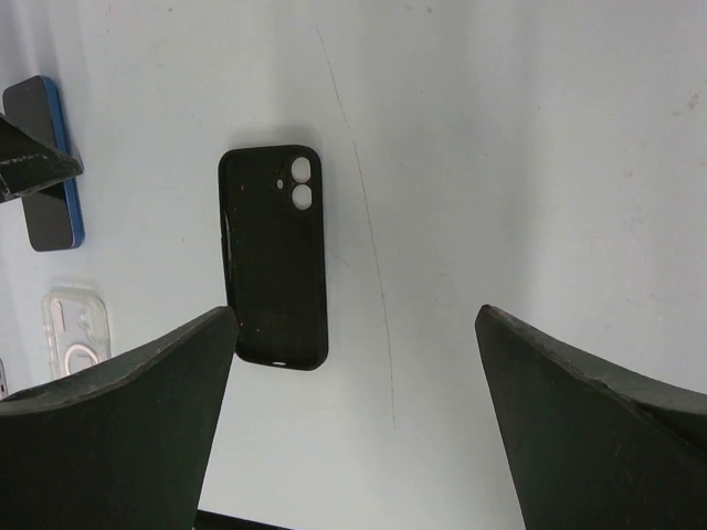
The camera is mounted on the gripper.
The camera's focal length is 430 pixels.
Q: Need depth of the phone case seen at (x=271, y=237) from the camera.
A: About 29.9 centimeters.
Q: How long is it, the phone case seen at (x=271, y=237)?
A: About 15.4 centimeters.
